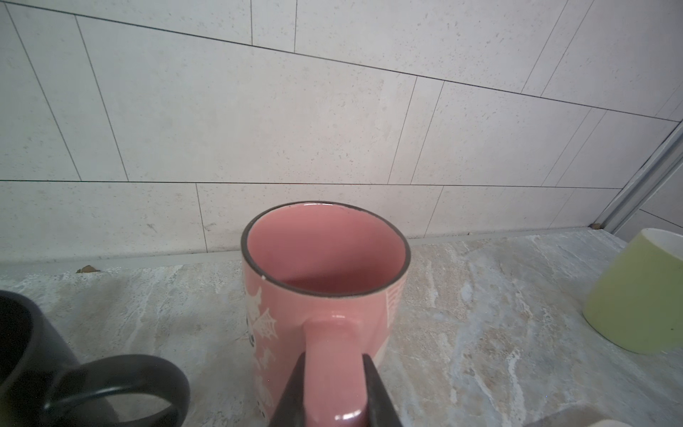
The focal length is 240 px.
**Question:** After mirroring the image left-to-right, would the handle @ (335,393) sit to the right or left of the black mug?
Options: left | right
**Answer:** left

**Question:** If a cursor moved straight across the picture from right to left, would it pass the black mug before the handle?
Options: no | yes
**Answer:** no

